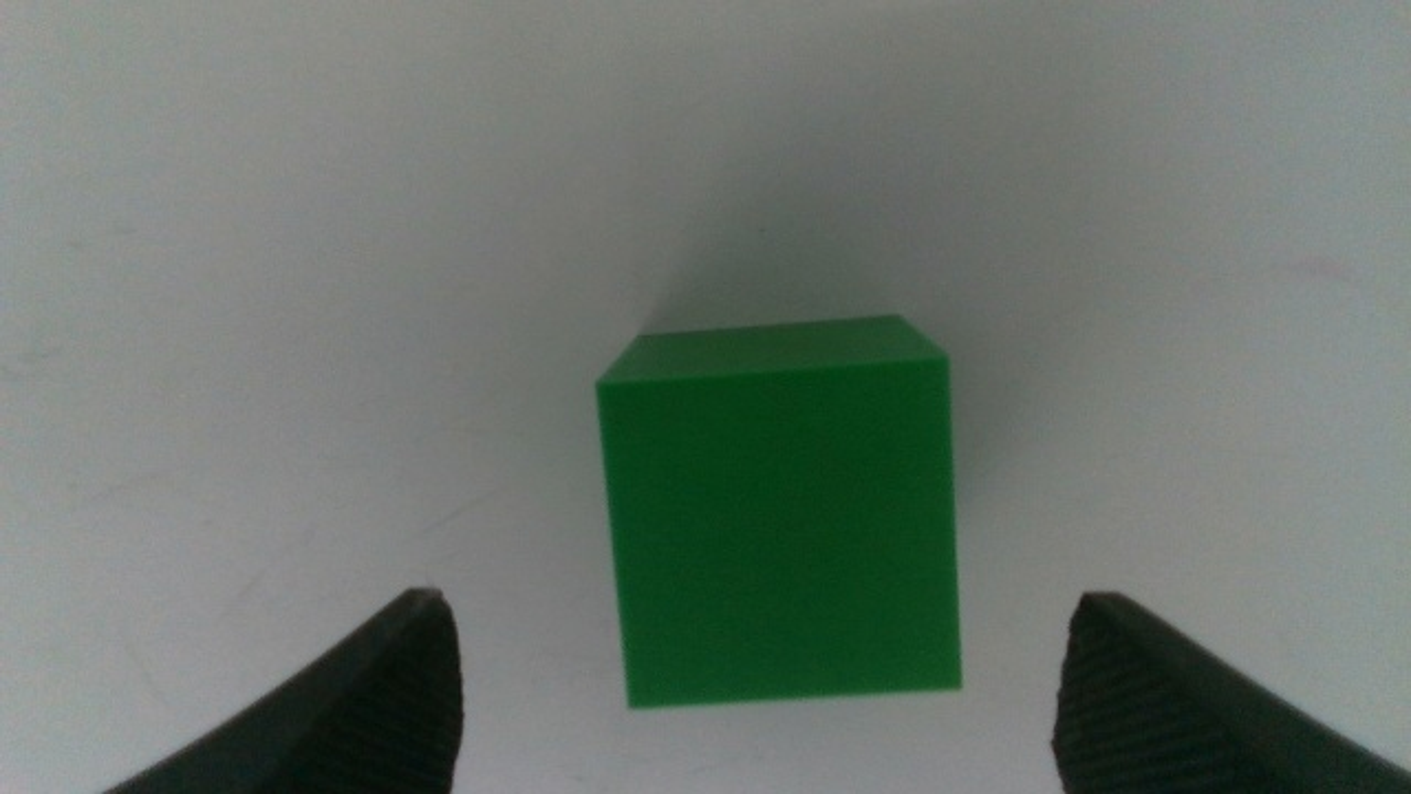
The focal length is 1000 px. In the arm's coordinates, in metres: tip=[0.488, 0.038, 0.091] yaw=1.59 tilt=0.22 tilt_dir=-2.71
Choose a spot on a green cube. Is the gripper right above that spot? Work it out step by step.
Green cube: at (777, 422)
Where the gripper would land: (768, 590)
Offset right in the picture: about 0.000 m
Offset up in the picture: about 0.025 m
Picture right, in the arm's axes = (cos(yaw), sin(yaw)) = (cos(1.59), sin(1.59)) = (-0.019, 1.000)
Picture up, in the arm's axes = (-sin(yaw), cos(yaw)) = (-1.000, -0.019)
Move = offset right * picture right + offset up * picture up = 0.000 * (-0.019, 1.000) + 0.025 * (-1.000, -0.019) = (-0.025, 0.000) m
New position = tip + move = (0.488, 0.038) + (-0.025, 0.000) = (0.463, 0.038) m
Length of the move = sqrt((-0.025)^2 + 0.000^2) = 0.025 m
Lined up (within 0.02 m)? 0.025 >= 0.02, so no
